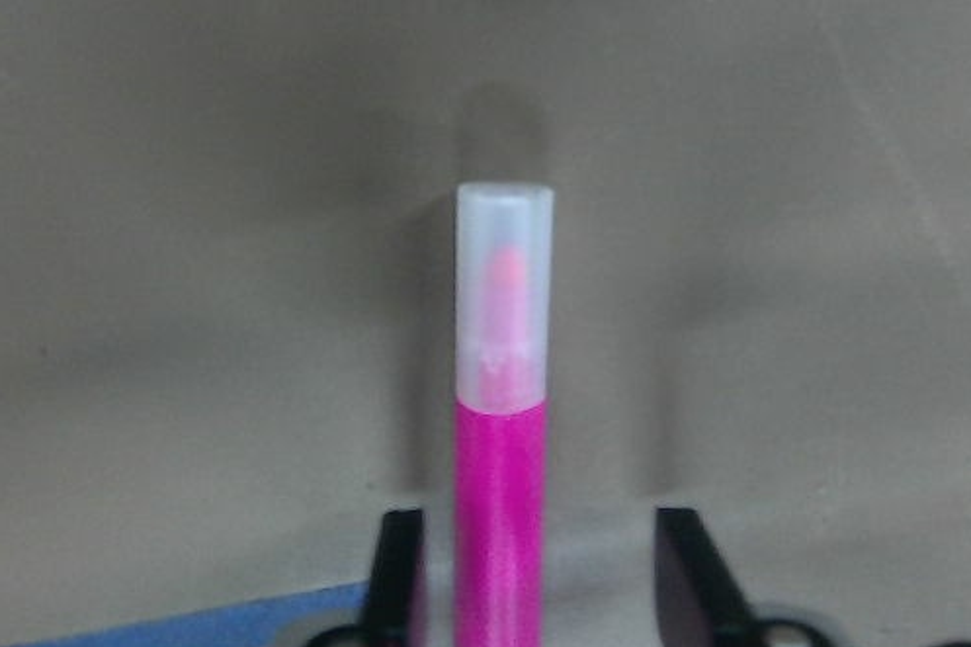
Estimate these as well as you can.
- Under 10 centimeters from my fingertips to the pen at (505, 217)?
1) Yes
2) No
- 1
